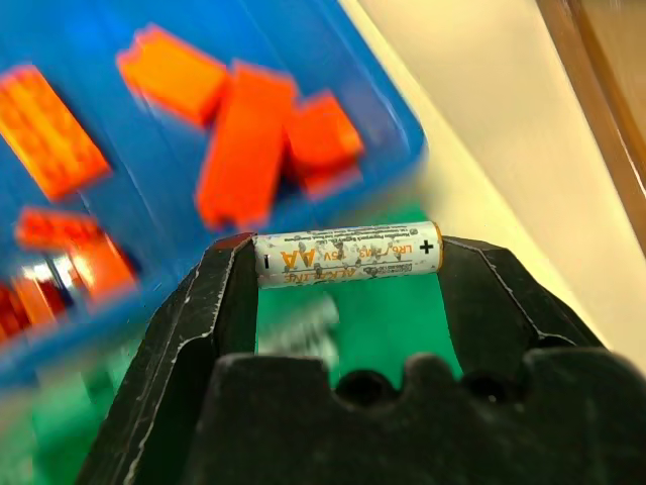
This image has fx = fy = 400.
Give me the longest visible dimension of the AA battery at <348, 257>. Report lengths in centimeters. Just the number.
4.7
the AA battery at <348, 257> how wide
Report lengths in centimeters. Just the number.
1.3
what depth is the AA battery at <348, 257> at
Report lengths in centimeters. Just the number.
9.7
